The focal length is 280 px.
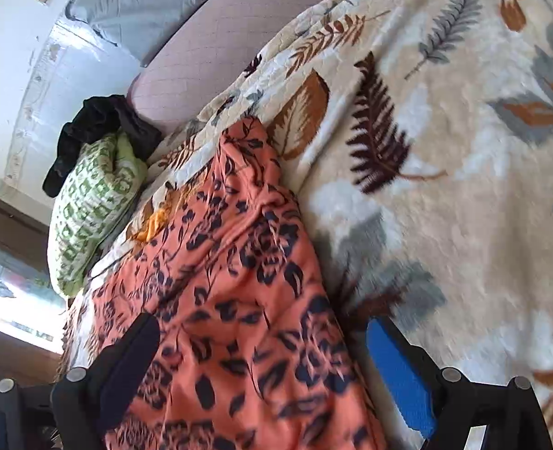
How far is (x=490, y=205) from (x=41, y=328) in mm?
1437

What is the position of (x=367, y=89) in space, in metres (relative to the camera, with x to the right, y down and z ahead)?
(0.106, -0.155, 0.284)

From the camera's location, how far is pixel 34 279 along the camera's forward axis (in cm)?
92.9

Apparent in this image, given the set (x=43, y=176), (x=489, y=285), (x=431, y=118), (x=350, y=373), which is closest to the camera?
(x=489, y=285)

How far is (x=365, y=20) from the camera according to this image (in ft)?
1.106

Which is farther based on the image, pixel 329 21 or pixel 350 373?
pixel 329 21

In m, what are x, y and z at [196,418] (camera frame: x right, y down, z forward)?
(-0.065, 0.163, 0.190)

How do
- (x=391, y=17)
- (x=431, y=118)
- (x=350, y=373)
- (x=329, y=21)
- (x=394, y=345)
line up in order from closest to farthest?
(x=394, y=345) < (x=350, y=373) < (x=431, y=118) < (x=391, y=17) < (x=329, y=21)

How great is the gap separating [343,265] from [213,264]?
0.150 m

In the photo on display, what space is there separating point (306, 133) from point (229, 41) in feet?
1.150

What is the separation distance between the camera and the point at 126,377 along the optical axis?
0.069 m

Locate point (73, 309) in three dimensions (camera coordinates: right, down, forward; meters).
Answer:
(-0.675, 0.278, 0.733)

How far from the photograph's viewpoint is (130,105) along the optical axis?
62.1 centimetres

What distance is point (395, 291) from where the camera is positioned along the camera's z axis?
0.175m

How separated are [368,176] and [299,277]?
104 mm

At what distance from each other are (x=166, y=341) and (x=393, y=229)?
0.745ft

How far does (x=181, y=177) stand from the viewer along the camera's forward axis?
50.5cm

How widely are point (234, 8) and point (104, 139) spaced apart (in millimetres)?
483

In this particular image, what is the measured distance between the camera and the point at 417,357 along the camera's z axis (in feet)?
0.249

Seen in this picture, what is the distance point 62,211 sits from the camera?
612mm

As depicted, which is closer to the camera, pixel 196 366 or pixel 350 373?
pixel 350 373

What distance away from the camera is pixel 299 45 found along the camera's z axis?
43.6cm

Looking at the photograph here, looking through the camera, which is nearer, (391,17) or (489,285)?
(489,285)
